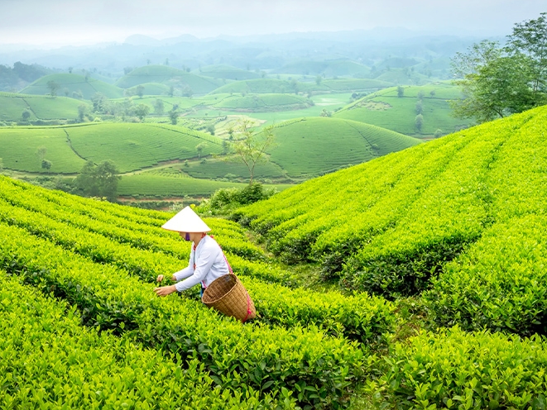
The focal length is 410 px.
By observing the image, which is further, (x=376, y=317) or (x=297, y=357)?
(x=376, y=317)

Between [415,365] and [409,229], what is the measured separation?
703 centimetres

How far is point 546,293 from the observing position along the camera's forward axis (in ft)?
23.9

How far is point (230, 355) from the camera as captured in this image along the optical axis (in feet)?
20.1

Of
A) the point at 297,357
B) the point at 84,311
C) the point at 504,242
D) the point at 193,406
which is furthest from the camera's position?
the point at 504,242

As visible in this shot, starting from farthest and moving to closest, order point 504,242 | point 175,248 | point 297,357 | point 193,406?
1. point 175,248
2. point 504,242
3. point 297,357
4. point 193,406

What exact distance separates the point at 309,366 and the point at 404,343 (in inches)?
101

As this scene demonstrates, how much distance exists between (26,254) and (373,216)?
10633 millimetres

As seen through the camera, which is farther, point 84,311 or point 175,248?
point 175,248

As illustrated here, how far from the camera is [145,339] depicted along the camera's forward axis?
22.6 feet

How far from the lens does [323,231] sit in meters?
14.8

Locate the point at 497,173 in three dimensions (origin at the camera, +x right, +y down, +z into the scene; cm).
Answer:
(776, -110, 1486)

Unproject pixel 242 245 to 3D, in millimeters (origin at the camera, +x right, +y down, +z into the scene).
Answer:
(-1161, 1529, 15356)

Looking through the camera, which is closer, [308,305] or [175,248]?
[308,305]

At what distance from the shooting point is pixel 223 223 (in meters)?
21.4

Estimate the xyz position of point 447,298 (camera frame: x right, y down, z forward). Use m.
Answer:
(3.45, 1.88, 8.48)

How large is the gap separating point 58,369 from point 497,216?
1096 centimetres

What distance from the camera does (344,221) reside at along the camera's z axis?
15245 mm

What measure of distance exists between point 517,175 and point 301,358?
11.2 m

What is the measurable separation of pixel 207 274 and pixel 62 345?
2.63 metres

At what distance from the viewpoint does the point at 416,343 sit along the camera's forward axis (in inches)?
256

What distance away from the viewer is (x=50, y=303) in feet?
24.4

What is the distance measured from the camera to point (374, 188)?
1899 cm
